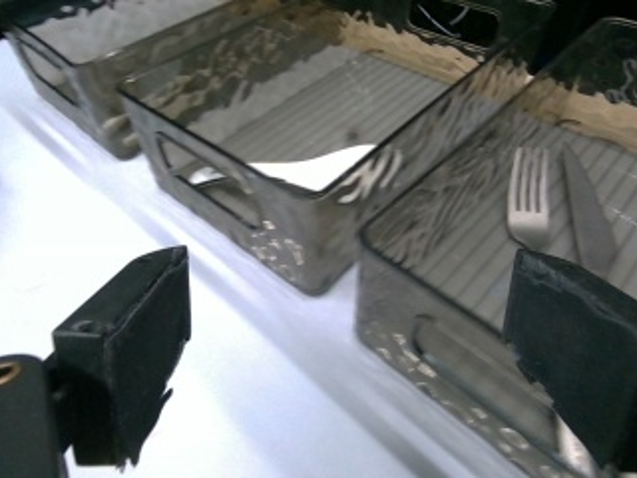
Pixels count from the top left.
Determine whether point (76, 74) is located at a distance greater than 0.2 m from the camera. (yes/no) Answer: Yes
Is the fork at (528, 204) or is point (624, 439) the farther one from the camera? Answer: fork at (528, 204)
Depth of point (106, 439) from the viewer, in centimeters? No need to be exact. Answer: 6
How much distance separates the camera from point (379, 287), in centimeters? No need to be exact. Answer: 17
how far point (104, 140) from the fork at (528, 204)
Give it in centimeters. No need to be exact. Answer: 30
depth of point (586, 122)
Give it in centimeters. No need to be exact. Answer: 33
